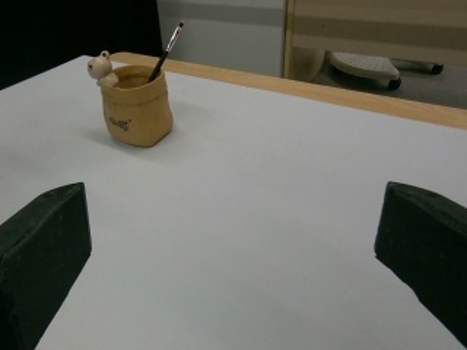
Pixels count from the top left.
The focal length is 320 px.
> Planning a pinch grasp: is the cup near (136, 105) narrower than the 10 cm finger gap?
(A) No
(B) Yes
(B)
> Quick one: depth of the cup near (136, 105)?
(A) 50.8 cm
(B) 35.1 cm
(B)
